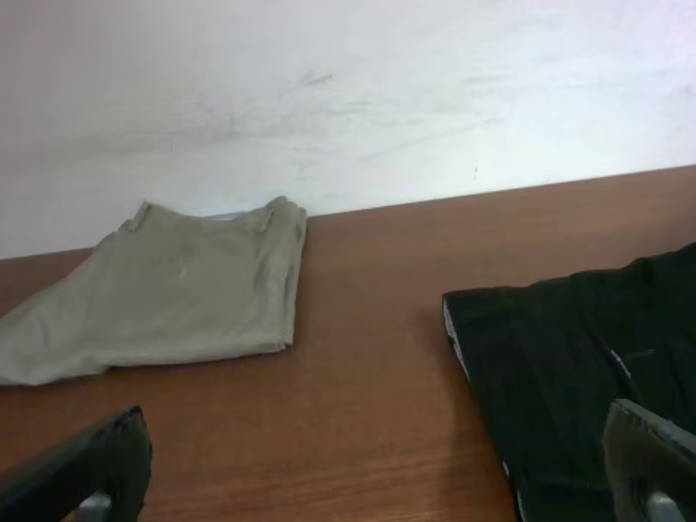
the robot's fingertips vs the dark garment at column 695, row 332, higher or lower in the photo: Lower.
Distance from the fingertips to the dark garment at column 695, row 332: 34.1 centimeters.
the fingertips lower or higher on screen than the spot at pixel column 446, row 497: Higher.
